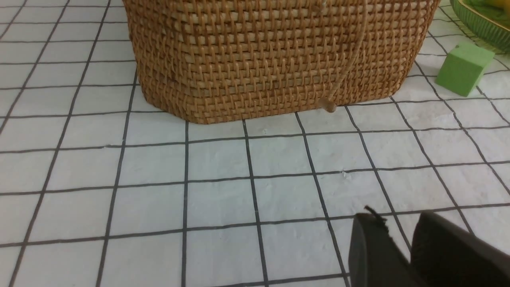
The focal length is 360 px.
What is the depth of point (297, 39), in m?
0.268
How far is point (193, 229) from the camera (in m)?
0.232
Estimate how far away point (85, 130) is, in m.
0.289
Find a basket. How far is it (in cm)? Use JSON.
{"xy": [243, 59], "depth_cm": 26.7}
